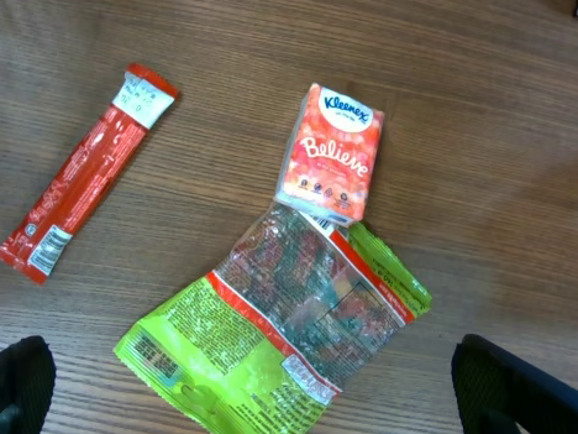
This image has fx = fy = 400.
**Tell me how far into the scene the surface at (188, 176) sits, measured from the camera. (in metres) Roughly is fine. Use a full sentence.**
The distance between the lens and the surface at (188, 176) is 0.26 metres.

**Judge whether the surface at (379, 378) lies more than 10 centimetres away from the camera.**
Yes.

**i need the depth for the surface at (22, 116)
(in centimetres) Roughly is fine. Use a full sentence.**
Measured from the camera, the surface at (22, 116) is 24 centimetres away.

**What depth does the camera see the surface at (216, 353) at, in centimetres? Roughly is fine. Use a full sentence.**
From where the picture was taken, the surface at (216, 353) is about 26 centimetres away.

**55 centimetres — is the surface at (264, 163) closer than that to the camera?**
Yes.

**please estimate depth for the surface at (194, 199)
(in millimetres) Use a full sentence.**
The surface at (194, 199) is at a depth of 263 millimetres.

